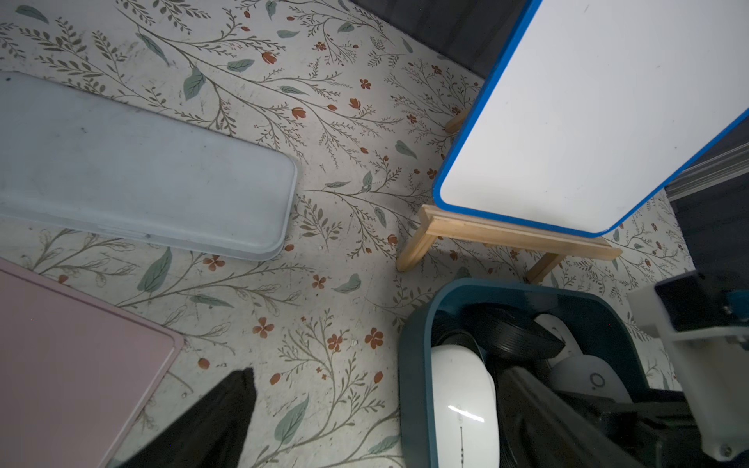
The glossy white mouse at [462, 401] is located 123 millimeters from the end effector's fingertips.
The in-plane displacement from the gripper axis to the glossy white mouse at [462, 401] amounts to 62 millimeters right and 93 millimeters down.
